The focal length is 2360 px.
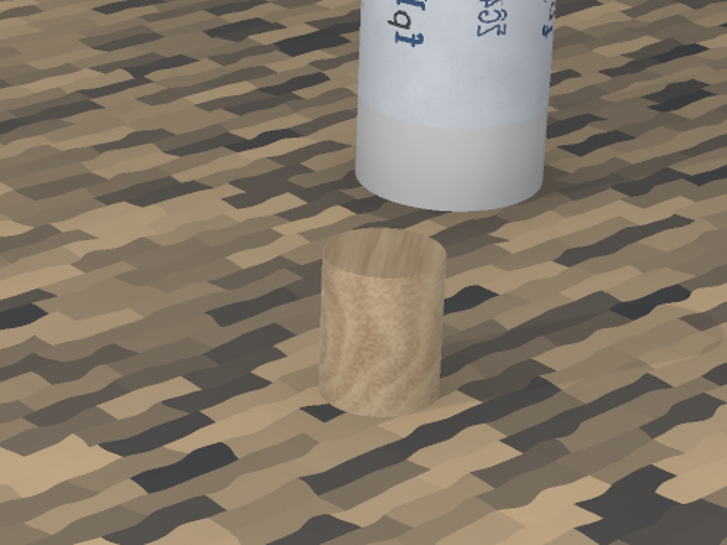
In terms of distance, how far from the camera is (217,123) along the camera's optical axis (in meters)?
1.16

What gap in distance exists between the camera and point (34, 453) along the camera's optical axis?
33.41 inches

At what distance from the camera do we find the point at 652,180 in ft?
3.63

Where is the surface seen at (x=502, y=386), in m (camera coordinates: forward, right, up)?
(0.909, 0.053, -0.044)

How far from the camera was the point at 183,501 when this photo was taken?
821mm

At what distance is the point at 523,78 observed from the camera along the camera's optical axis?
1.05 meters

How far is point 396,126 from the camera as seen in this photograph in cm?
105.8

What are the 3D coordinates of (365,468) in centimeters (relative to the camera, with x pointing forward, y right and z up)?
(84.7, 0.1, -7.0)

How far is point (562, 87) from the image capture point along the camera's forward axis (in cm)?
122.2

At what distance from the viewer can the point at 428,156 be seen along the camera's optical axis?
3.465 ft

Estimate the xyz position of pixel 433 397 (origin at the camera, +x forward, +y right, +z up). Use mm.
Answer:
(893, 26, -47)

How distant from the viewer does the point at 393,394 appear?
879 millimetres
